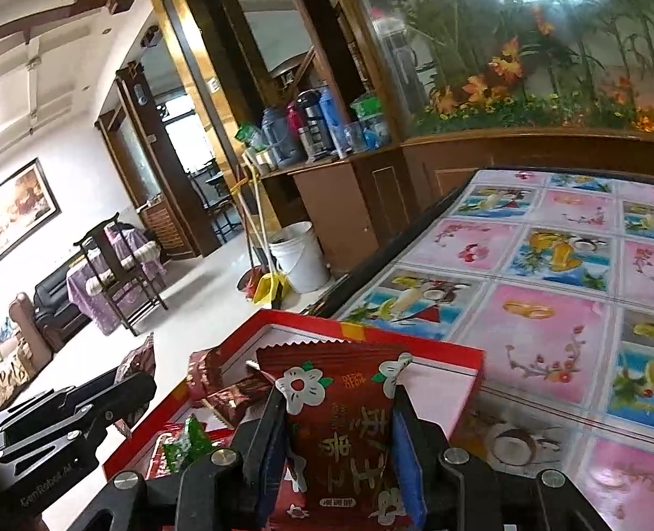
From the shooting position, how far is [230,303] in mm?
2346

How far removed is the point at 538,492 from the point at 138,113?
4030 mm

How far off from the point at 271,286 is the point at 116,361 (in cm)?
147.1

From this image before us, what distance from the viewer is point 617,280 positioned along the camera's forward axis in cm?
26.0

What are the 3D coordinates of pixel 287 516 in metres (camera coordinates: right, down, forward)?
(-0.014, 0.083, 0.088)

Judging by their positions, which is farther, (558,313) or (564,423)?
(558,313)

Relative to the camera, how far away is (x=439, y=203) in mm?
592

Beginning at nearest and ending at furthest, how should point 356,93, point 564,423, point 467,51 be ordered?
1. point 564,423
2. point 467,51
3. point 356,93

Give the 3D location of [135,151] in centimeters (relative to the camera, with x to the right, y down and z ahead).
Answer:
(-260.2, -163.9, 384.9)

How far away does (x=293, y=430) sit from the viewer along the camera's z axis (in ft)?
0.315

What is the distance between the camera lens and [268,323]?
0.383m

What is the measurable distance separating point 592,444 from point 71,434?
0.994 feet

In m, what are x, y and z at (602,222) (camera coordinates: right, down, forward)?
(0.396, -0.078, 0.359)

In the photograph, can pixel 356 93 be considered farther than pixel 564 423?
Yes

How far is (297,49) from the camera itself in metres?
4.618

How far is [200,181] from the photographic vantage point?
13.590 ft

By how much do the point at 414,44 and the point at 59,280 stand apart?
4745mm

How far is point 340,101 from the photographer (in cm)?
150.6

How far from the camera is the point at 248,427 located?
0.291ft

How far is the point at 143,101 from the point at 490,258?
3909mm

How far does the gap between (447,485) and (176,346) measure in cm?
232.7

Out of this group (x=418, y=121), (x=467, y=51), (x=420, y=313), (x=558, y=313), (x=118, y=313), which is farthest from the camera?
(x=118, y=313)

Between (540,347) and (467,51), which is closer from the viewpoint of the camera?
(540,347)
